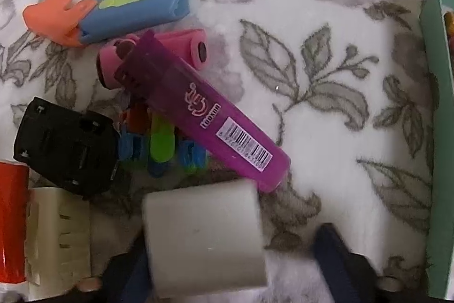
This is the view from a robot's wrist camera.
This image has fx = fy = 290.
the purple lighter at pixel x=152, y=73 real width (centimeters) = 1.9
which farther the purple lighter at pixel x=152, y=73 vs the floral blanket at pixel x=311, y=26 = floral blanket
